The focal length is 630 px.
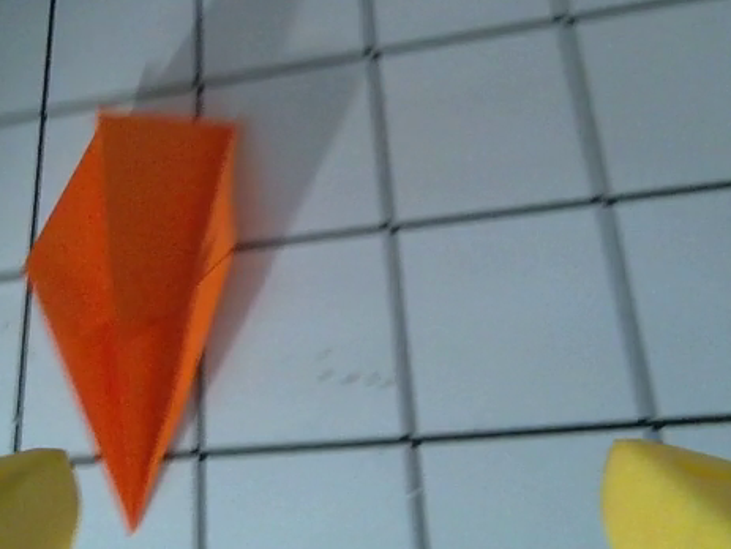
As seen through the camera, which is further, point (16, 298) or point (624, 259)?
point (16, 298)

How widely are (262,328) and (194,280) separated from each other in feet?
0.133

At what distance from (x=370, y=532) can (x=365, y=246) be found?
129mm

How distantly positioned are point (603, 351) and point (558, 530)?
0.078 m

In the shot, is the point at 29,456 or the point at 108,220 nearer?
the point at 29,456

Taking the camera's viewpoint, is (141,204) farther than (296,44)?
No

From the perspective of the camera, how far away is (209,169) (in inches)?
12.22

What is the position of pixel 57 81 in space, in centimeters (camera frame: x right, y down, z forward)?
(-18.7, -11.7, 36.0)

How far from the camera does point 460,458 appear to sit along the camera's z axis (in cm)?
27.7

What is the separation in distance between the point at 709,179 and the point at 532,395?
12.8 cm

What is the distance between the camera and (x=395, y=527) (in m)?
0.274

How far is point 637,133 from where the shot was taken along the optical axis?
30.2 cm

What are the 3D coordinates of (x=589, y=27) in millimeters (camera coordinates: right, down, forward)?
(113, -125, 318)

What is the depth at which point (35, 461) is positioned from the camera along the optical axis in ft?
0.271

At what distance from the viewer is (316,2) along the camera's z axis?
346 mm

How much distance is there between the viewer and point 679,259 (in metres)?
0.285

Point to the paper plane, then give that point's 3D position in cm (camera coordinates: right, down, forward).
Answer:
(133, 324), at (-10.7, 2.3, 28.2)

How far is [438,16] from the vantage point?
13.09 inches
